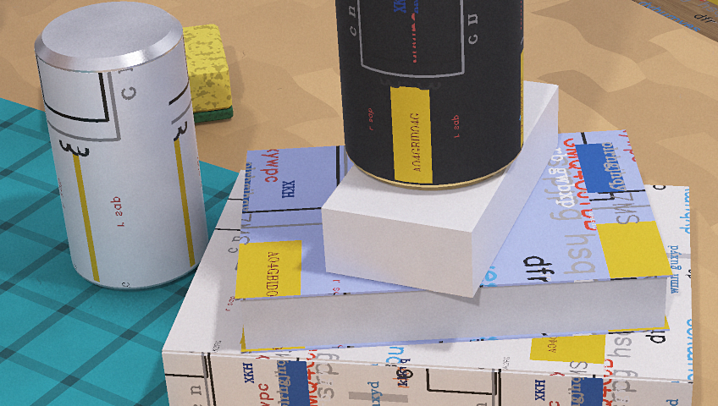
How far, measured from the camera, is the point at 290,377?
65.5cm

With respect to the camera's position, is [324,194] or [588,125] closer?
[324,194]

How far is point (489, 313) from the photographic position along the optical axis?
648 mm

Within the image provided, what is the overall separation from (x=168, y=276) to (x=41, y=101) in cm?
22.2

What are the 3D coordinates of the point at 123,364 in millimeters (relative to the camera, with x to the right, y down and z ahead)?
(-103, 71, 705)

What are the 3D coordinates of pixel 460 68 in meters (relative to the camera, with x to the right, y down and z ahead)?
(0.038, -0.051, 0.608)

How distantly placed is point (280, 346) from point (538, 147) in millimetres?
143

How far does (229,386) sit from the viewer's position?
2.174ft

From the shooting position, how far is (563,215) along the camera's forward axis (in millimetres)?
679

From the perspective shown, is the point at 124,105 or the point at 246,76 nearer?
the point at 124,105

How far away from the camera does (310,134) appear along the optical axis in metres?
0.88

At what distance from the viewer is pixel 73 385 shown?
0.69m

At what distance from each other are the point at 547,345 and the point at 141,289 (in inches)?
8.08

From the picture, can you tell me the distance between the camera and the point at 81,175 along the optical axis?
0.72 meters

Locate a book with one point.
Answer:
[529,289]

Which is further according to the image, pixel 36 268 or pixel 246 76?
pixel 246 76

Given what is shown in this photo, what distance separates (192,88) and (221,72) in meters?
0.02

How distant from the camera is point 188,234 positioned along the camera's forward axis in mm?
748
